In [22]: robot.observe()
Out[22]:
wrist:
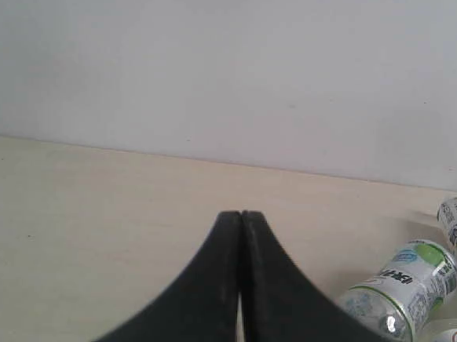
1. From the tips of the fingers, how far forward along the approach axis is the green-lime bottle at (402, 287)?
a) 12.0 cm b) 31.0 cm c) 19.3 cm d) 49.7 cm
c)
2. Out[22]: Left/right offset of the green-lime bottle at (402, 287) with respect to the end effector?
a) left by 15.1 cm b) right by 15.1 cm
b)
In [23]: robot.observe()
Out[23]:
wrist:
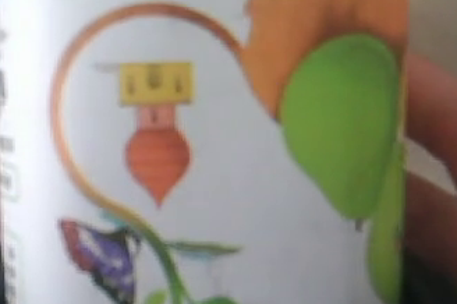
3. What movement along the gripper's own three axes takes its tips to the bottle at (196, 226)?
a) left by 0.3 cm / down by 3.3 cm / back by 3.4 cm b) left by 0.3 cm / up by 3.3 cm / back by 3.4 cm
b)
